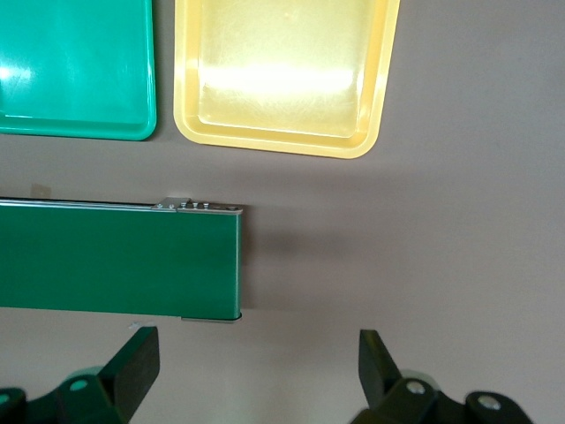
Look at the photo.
range to point [248, 266]: 52.4 cm
point [176, 59]/point [437, 290] farther from lens: Point [437, 290]
more distant of point [121, 390] / point [352, 241]: Point [352, 241]
point [505, 185] depth estimate: 48.0 cm
